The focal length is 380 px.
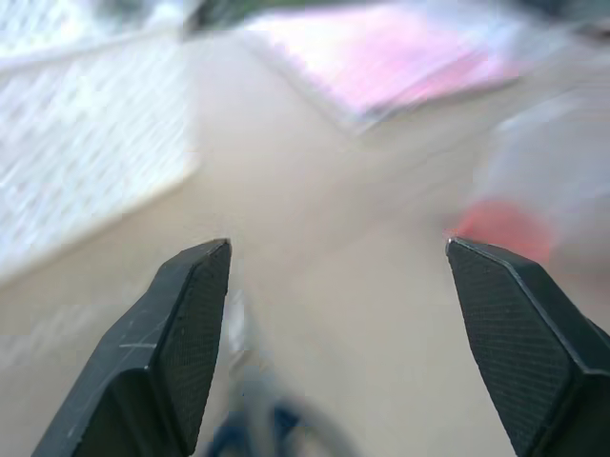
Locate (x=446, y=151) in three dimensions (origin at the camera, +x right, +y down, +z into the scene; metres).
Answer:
(0.138, -0.076, 0.371)

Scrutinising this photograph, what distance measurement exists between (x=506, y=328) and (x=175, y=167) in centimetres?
26.0

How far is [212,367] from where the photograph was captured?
0.082m

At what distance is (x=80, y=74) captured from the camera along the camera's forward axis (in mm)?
186

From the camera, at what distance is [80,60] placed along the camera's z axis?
0.181 metres

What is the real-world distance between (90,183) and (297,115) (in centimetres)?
22.7

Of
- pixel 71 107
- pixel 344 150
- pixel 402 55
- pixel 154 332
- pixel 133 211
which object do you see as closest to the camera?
pixel 154 332

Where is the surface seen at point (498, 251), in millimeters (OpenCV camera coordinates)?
(43, 5, 85)

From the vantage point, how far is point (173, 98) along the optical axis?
0.243 metres

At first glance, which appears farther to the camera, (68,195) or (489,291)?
(68,195)

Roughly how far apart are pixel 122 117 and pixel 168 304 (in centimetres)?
19.3

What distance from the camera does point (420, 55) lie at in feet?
1.522

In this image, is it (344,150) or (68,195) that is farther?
(344,150)

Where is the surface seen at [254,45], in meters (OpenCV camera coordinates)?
(-0.071, -0.249, 0.506)

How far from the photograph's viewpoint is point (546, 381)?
0.062 meters

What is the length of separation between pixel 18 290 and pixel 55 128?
0.327ft

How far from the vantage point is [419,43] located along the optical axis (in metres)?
0.484

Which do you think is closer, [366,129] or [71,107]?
[71,107]

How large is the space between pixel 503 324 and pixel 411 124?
0.362 metres

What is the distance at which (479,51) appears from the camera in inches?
19.26

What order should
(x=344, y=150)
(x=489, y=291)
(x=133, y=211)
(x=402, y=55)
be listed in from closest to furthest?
(x=489, y=291) → (x=133, y=211) → (x=344, y=150) → (x=402, y=55)

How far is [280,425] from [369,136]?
0.945 feet

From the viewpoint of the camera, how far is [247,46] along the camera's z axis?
0.504m
